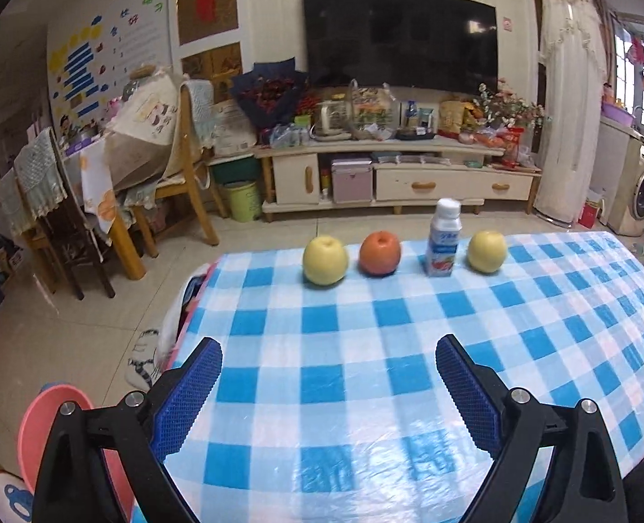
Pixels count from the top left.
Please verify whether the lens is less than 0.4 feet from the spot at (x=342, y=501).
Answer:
no
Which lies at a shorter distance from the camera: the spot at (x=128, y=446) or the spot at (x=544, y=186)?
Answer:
the spot at (x=128, y=446)
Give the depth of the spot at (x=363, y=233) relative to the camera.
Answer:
4.8 feet
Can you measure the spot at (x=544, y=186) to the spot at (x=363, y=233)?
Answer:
4.3 feet
